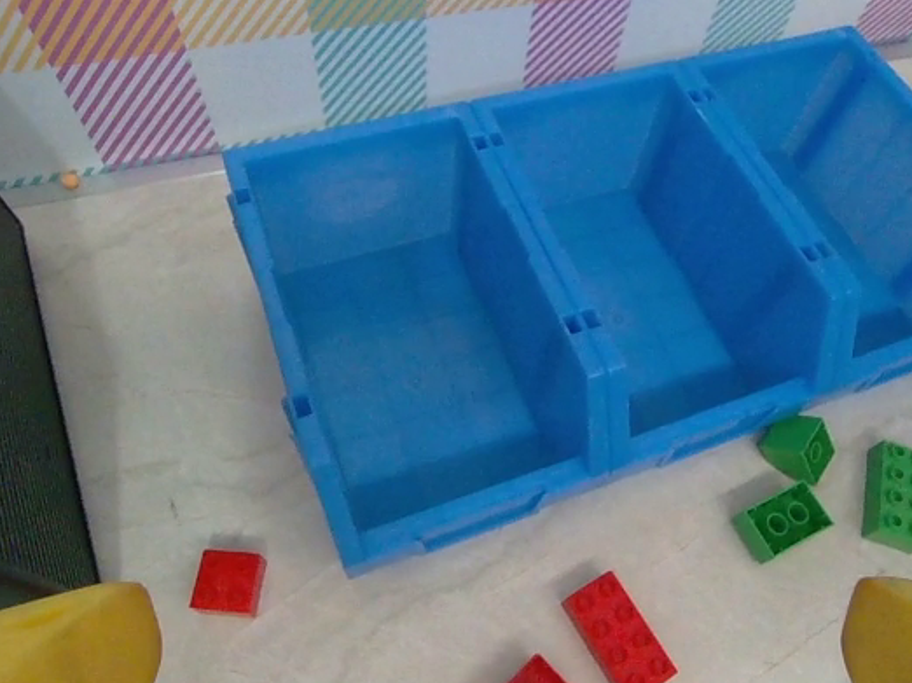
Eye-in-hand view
[request] If a person described the green lego near [897, 491] as being to the left of the red lego near [621, 643] here, did they make an error?
[reply] yes
[request] Would the left arm have the shorter reach to the green brick near [795, 444], if arms stood at the photo's left and right edges?
[reply] no
[request] Which side of the green lego near [897, 491], left or right in the camera view, faces away from the red lego near [621, 643]?
[reply] right
